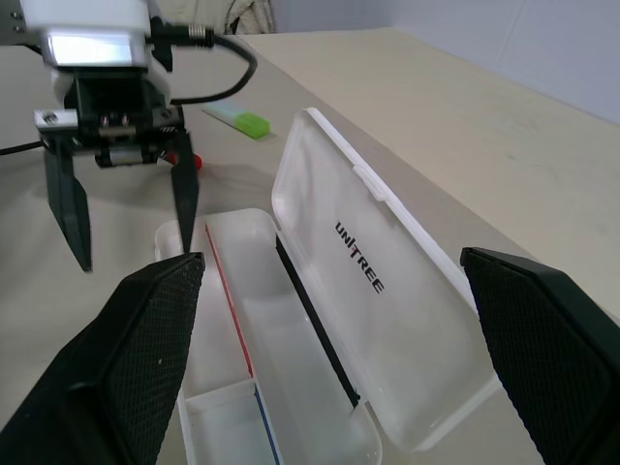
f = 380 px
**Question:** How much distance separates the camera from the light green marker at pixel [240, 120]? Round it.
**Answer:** Approx. 43cm

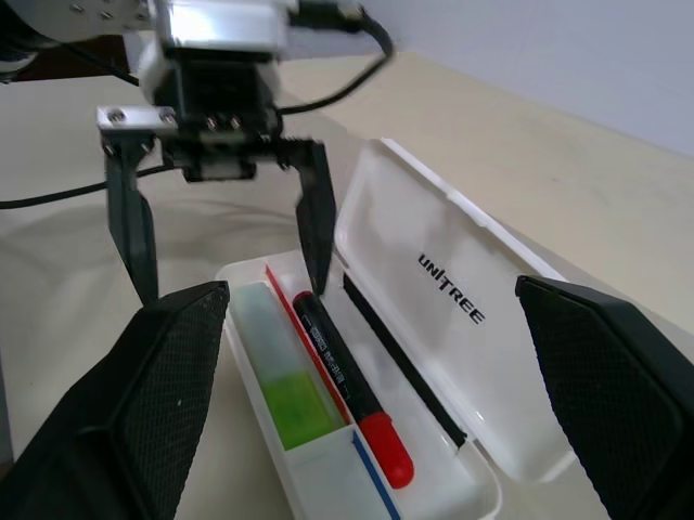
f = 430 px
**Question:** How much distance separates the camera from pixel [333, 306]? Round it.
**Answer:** Approx. 29cm

